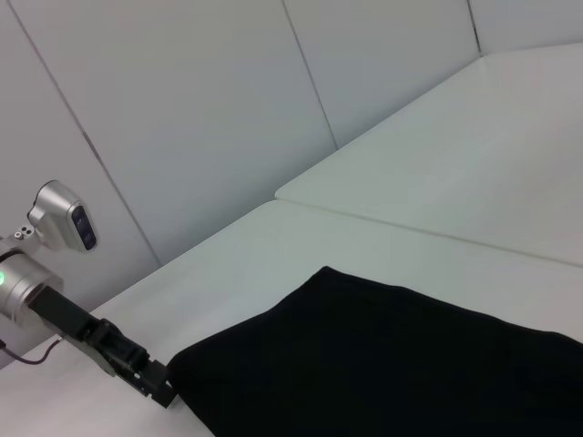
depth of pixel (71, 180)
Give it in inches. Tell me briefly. The depth is 32.3 in.
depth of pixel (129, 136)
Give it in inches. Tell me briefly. The depth is 33.5 in.
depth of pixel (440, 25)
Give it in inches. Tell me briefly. The depth is 43.7 in.
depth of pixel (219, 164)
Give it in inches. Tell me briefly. The depth is 36.9 in.
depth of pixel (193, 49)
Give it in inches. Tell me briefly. The depth is 34.5 in.
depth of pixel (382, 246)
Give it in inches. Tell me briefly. The depth is 25.3 in.
